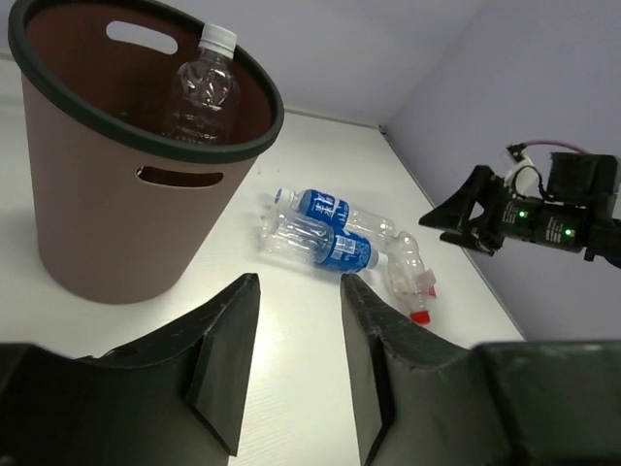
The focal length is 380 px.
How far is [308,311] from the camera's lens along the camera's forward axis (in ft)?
1.736

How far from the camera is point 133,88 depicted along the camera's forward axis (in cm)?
37.2

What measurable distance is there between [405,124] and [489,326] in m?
0.588

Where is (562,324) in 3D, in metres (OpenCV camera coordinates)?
(0.511, 0.177, 0.771)

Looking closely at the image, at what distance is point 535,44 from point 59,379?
0.991m

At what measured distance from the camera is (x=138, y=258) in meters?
0.335

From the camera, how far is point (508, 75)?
83.1 cm

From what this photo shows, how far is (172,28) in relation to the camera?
0.347m

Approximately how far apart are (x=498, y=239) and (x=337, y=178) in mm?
344

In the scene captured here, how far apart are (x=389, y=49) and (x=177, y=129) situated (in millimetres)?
690

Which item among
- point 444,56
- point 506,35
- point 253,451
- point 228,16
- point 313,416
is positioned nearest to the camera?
point 253,451

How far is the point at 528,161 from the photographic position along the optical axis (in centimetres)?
53.0

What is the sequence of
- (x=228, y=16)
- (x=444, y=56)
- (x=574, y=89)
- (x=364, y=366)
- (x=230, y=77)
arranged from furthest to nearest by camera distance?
1. (x=444, y=56)
2. (x=574, y=89)
3. (x=228, y=16)
4. (x=230, y=77)
5. (x=364, y=366)

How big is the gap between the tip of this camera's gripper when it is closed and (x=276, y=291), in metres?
0.380

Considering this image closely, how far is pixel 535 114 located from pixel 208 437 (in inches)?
36.13

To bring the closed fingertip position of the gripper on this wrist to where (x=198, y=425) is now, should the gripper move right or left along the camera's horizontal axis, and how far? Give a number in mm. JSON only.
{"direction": "left", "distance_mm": 17}

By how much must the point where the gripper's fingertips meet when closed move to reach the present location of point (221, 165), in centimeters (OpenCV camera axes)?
(-5.8, -6.7, 11.7)

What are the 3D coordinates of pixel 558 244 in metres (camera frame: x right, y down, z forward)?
(0.303, 0.007, 0.465)

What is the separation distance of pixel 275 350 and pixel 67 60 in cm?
35.9

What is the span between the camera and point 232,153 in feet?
0.856

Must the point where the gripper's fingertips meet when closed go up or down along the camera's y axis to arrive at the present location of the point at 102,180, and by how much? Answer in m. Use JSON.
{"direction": "up", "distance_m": 0.056}

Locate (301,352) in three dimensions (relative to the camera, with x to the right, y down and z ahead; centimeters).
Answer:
(-1.5, 14.5, 48.2)

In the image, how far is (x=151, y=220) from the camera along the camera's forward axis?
295mm

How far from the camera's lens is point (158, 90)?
0.382m

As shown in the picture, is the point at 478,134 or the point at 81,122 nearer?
the point at 81,122

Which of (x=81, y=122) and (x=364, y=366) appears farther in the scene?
(x=81, y=122)

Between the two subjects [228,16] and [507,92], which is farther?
[507,92]
